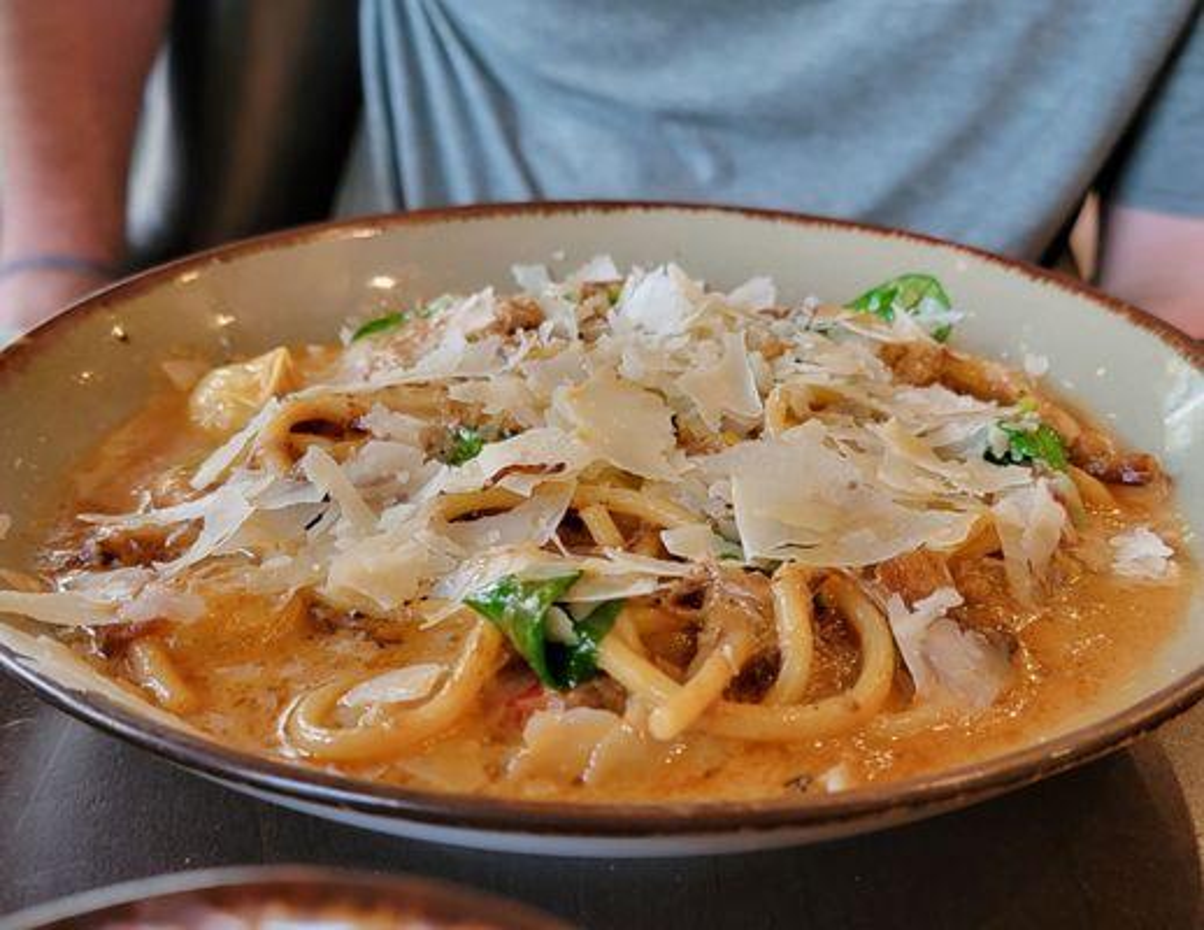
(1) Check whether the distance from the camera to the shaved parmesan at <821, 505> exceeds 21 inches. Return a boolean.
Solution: False
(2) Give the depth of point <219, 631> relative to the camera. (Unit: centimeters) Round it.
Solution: 36 centimeters
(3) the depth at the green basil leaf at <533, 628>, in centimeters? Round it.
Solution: 35 centimeters
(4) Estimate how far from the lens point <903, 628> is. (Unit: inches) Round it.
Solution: 14 inches
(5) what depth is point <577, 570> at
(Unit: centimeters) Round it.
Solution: 36 centimeters
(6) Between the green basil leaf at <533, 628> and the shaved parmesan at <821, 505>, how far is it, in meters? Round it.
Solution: 0.06 meters
